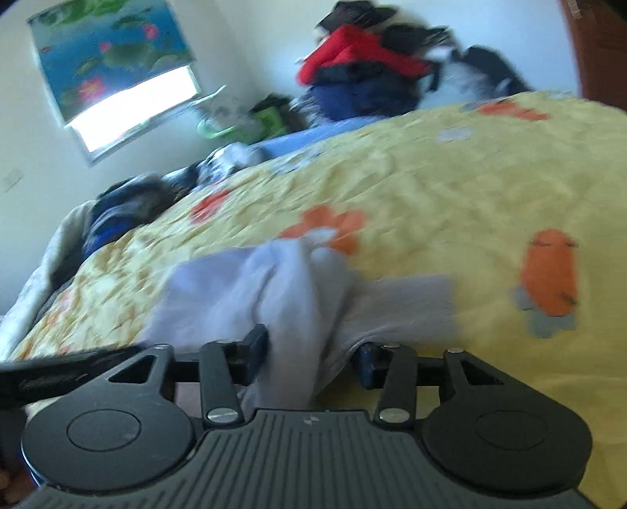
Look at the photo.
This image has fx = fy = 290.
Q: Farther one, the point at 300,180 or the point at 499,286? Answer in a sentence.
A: Between the point at 300,180 and the point at 499,286, the object deeper in the scene is the point at 300,180.
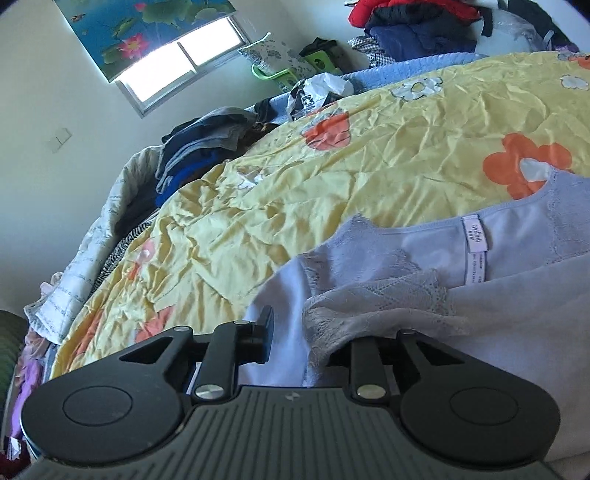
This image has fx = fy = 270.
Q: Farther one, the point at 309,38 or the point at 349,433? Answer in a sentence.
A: Between the point at 309,38 and the point at 349,433, the object deeper in the scene is the point at 309,38.
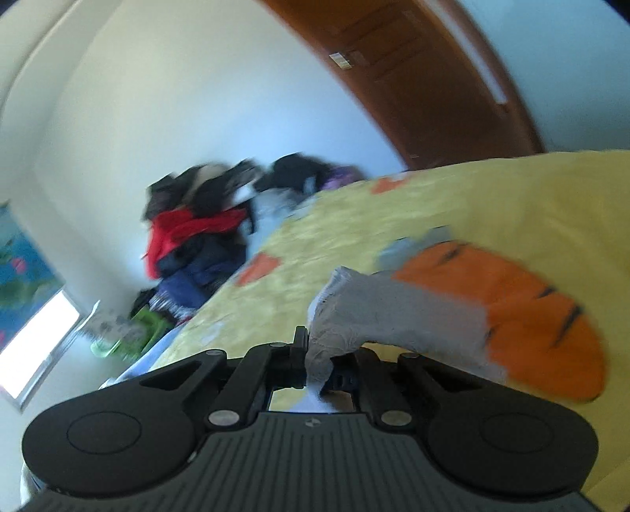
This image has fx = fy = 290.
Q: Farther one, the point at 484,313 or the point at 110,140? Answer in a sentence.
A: Between the point at 484,313 and the point at 110,140, the object deeper in the scene is the point at 110,140.
